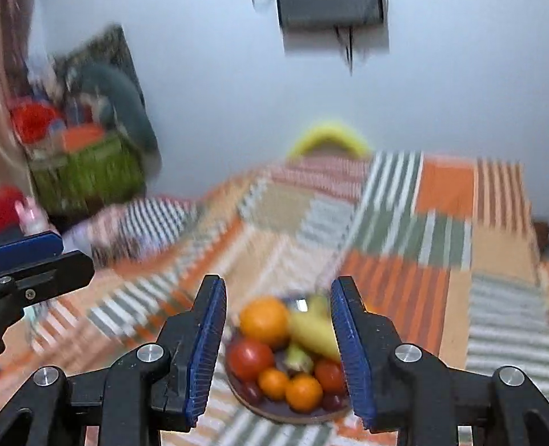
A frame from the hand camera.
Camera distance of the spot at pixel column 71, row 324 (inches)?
It's roughly 17.7 inches from the lens.

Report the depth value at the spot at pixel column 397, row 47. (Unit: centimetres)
Depth: 114.7 centimetres.

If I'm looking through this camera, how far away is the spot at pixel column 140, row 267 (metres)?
That's 0.626 metres.

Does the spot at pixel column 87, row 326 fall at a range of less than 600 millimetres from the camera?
Yes

